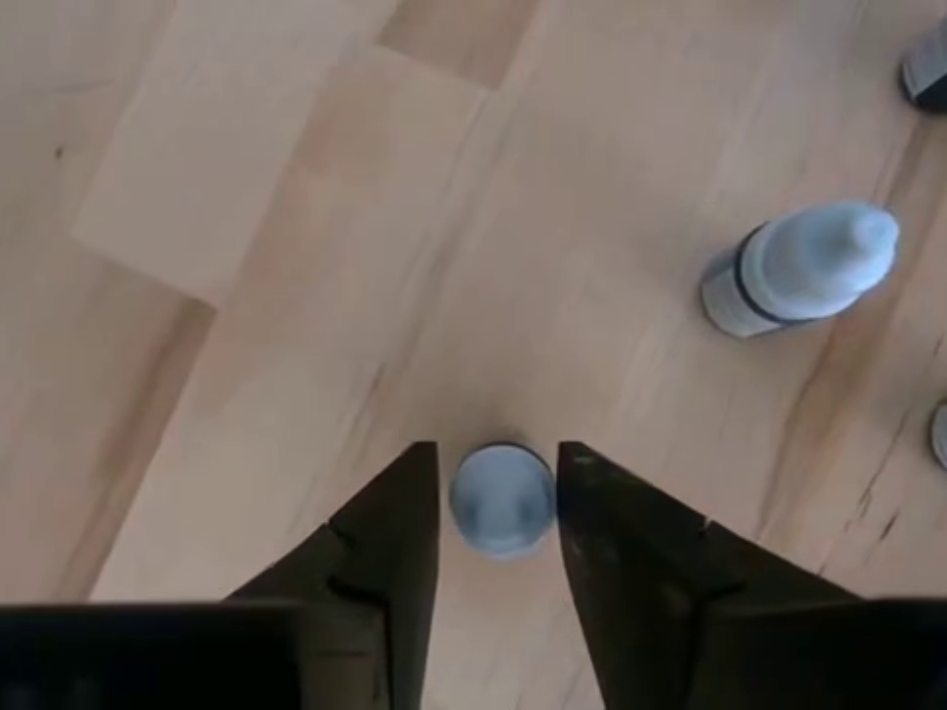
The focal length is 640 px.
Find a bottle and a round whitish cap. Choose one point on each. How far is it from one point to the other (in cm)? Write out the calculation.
Bottle: pixel (801, 267), depth ≈ 9.5 cm
Round whitish cap: pixel (504, 482), depth ≈ 9.7 cm
Difference across the image ≈ 5.5 cm
Depth difference = 9.7 - 9.5 = 0.2 cm
Distance = sqrt(difference across the image^2 + depth difference^2) = sqrt(5.5^2 + 0.2^2) = 5.5 cm
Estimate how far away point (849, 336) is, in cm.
13.0
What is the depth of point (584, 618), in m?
0.090
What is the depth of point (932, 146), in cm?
13.0
